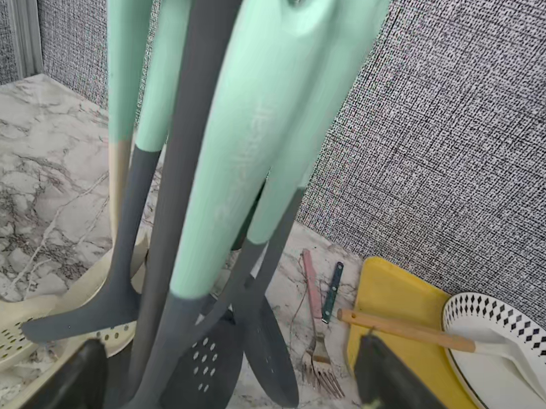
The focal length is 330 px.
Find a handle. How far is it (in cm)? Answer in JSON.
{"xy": [406, 329], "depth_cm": 43.8}
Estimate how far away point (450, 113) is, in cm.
45.6
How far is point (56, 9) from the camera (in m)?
0.728
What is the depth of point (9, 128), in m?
0.628
